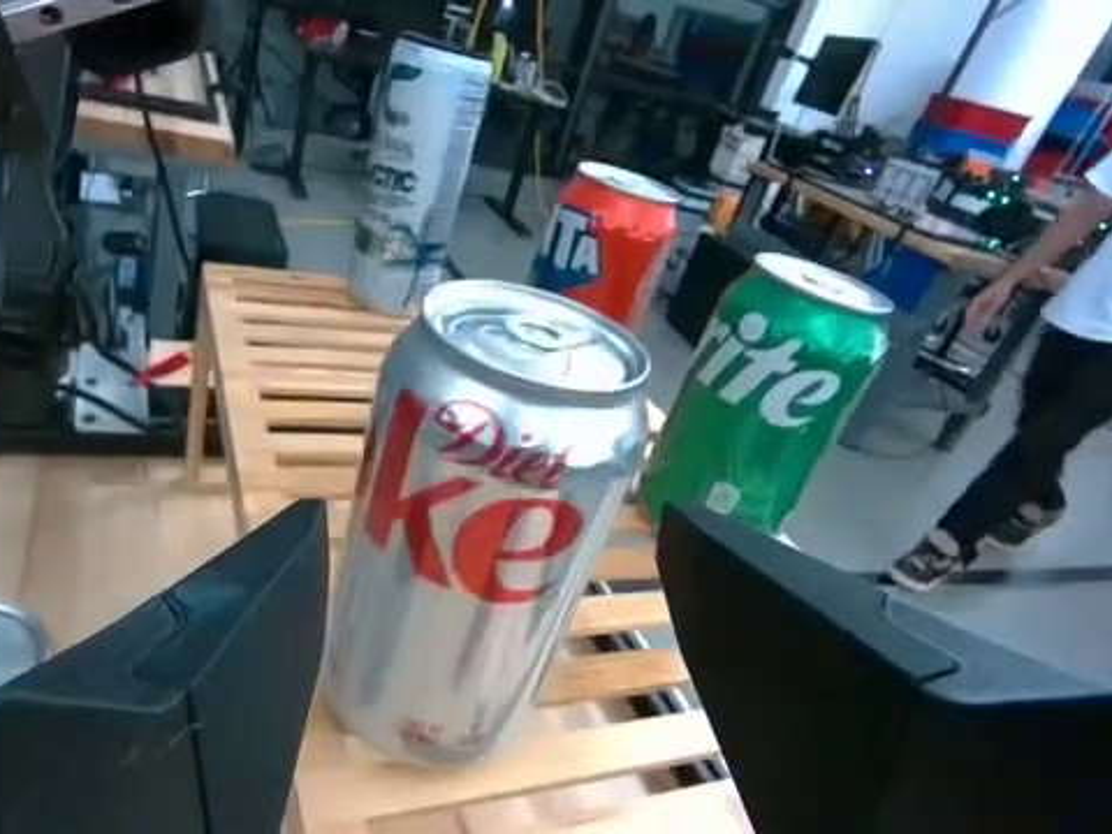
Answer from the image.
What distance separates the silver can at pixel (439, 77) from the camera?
The distance between the lens and the silver can at pixel (439, 77) is 15.8 in.
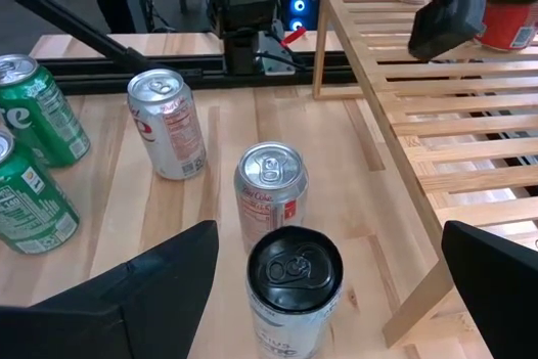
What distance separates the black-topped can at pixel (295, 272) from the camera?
The distance between the lens and the black-topped can at pixel (295, 272) is 7.3 in.
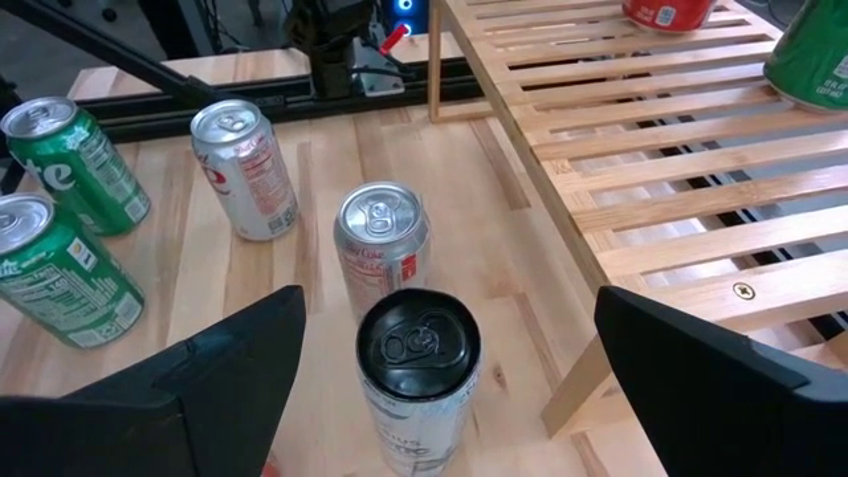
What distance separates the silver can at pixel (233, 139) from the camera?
The distance between the lens and the silver can at pixel (233, 139) is 13.1 in.
